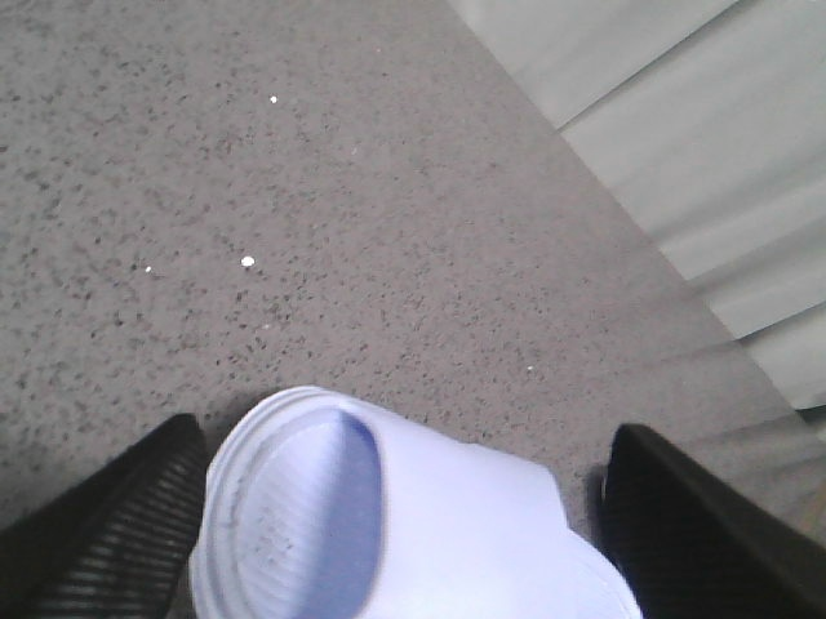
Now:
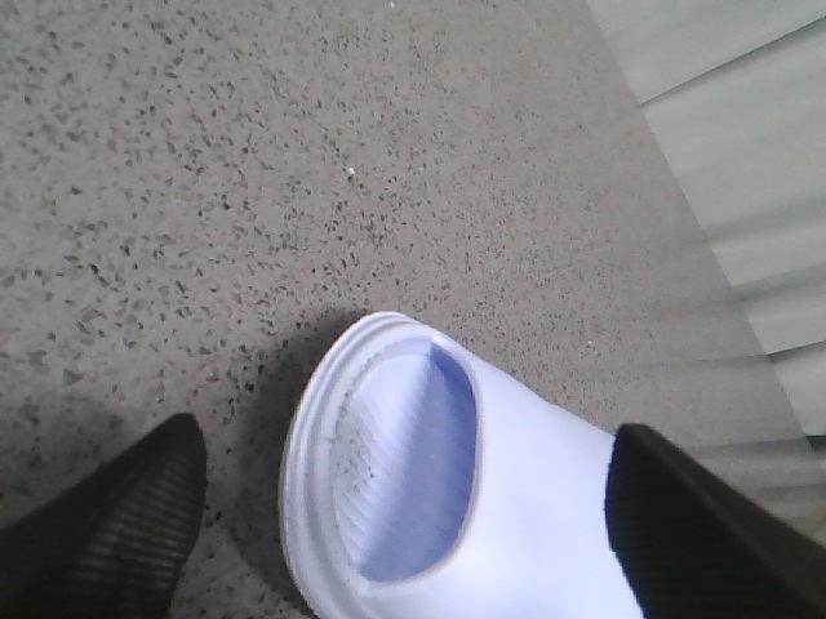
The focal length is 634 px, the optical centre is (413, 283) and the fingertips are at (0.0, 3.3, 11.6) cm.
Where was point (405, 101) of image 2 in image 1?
[299, 184]
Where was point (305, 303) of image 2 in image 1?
[212, 395]
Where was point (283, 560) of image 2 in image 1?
out of view
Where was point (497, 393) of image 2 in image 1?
[404, 446]
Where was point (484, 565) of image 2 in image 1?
[400, 612]
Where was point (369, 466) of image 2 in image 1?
[287, 538]
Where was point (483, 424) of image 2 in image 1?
[387, 481]
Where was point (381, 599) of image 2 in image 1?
out of view
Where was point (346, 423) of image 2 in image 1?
[247, 506]
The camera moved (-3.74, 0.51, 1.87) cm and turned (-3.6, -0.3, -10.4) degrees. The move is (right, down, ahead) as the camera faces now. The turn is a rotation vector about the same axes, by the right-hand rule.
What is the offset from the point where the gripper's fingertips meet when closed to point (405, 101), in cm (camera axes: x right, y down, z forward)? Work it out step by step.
Same point in image 1: (299, 184)
Lens distortion: small
Corrected for the turn = (299, 184) rotated by (3.6, 0.3, 10.4) degrees = (325, 124)
Parallax in x = 325 - 405 = -80 px
Pixels from centre = 325 - 413 = -88 px
Depth = (focal length · move right - pixels from centre · move ahead) / parallax = (634 · (-3.74) - (-88) · 1.87) / (-80) = (-2371.16 - (-164.56)) / (-80) = -2206.6 / (-80) = 27.6 cm
Right of the camera = (x - centre x) · depth / focal length = (405 - 413) · 27.6 / 634 = -0.3 cm
Down from the camera = (y - centre y) · depth / focal length = (101 - 283) · 27.6 / 634 = -7.9 cm
From the fingertips = (right, down, depth) - fingertips = (-0.3, -7.9, 27.6) - (0.0, 3.3, 11.6) = (-0.3, -11.2, 16.0) cm
Between the fingers? no
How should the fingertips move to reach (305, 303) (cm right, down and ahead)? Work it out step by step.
Same point in image 1: (212, 395)
Lens distortion: small
Corrected for the turn = (212, 395) rotated by (3.6, 0.3, 10.4) degrees = (204, 317)
Parallax in x = 204 - 305 = -101 px
Pixels from centre = 204 - 413 = -209 px
Depth = (focal length · move right - pixels from centre · move ahead) / parallax = (634 · (-3.74) - (-209) · 1.87) / (-101) = (-2371.16 - (-390.83)) / (-101) = -1980.33 / (-101) = 19.6 cm
Right of the camera = (x - centre x) · depth / focal length = (305 - 413) · 19.6 / 634 = -3.3 cm
Down from the camera = (y - centre y) · depth / focal length = (303 - 283) · 19.6 / 634 = 0.6 cm
From the fingertips = (right, down, depth) - fingertips = (-3.3, 0.6, 19.6) - (0.0, 3.3, 11.6) = (-3.3, -2.7, 8.0) cm
Between the fingers? no
